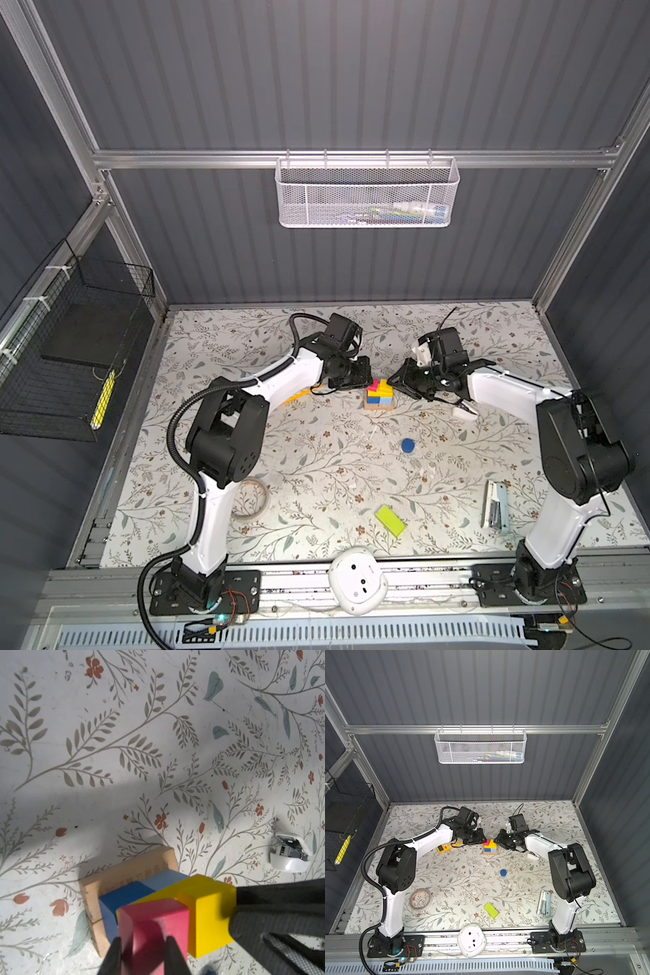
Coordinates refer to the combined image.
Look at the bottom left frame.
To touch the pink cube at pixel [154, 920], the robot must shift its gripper 0.6 centimeters to the right, 1.2 centimeters up and 0.5 centimeters forward.
